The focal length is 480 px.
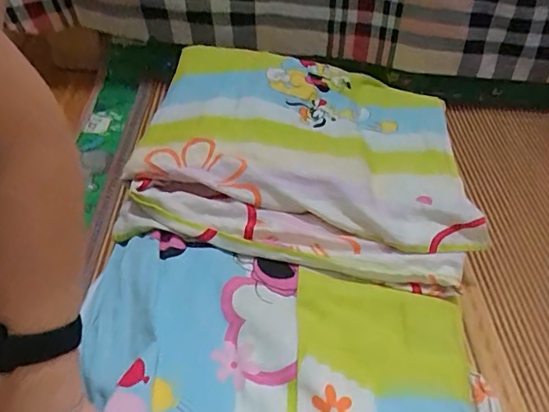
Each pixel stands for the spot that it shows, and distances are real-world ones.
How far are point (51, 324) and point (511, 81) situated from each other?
1012 millimetres

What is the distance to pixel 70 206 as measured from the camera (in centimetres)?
34.0

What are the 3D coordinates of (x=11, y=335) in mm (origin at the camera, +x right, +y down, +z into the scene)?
(-175, 86, 327)

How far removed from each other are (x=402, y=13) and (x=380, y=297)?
23.59 inches

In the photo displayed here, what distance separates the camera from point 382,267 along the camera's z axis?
1.837 feet

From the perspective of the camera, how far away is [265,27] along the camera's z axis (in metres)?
1.061

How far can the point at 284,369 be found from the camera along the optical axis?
0.458 m

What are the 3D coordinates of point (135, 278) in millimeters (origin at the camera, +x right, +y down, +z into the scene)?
(-151, 79, 531)

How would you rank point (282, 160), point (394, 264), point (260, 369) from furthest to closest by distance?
point (282, 160) → point (394, 264) → point (260, 369)

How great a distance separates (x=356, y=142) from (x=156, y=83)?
1.340ft

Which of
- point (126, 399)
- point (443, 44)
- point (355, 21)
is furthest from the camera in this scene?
point (355, 21)

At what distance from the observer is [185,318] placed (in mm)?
496

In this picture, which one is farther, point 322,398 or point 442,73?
point 442,73

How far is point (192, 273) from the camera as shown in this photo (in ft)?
1.779

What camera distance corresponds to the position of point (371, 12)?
0.964 metres

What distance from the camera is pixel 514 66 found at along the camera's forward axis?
958mm

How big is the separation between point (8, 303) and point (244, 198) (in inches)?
12.25

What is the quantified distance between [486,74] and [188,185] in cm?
74.6

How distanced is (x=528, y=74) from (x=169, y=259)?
85.2 cm

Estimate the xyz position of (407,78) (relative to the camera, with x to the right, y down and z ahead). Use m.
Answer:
(0.306, -0.292, 1.091)

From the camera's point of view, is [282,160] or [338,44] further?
[338,44]

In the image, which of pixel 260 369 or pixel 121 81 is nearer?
pixel 260 369

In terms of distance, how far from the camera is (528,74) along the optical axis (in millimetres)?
989
